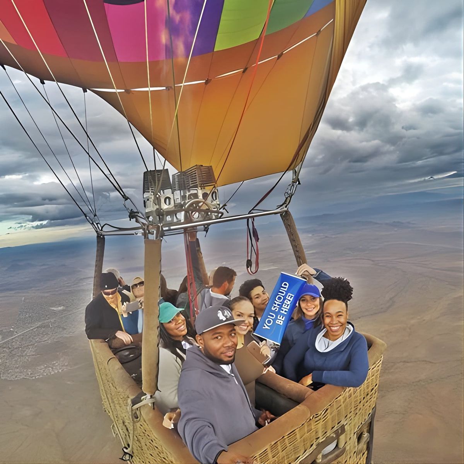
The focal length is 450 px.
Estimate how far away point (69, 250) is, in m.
2.774
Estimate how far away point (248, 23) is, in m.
2.559
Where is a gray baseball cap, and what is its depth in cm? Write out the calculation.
Location: (214, 318)
Edge pixels: (195, 322), (243, 319)
Size in the image = √((243 − 195)² + (322 − 319)²) = 48 px
True size ≈ 25.0 cm
Distance from the camera = focal length × true size / size in the image = 450 × 25.0 / 48 = 234.4 cm
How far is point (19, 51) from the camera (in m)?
2.268
